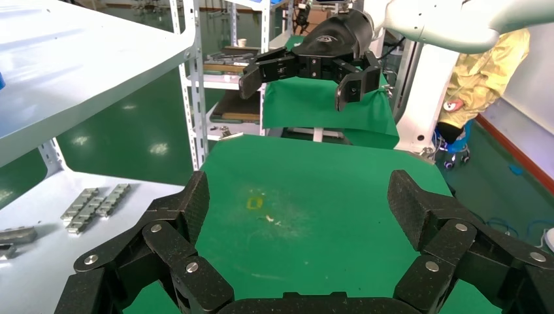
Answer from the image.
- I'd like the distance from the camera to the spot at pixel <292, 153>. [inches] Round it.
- Looking through the camera, the spot at pixel <292, 153> is about 30 inches away.
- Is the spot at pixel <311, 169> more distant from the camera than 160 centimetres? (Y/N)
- N.
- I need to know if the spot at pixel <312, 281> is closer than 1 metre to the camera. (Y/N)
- Y.
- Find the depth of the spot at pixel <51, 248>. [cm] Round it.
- The spot at pixel <51, 248> sits 61 centimetres from the camera.
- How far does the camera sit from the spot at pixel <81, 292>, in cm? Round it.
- In this image, the depth of the spot at pixel <81, 292> is roughly 8 centimetres.
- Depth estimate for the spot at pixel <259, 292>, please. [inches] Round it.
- The camera is separated from the spot at pixel <259, 292> by 17 inches.
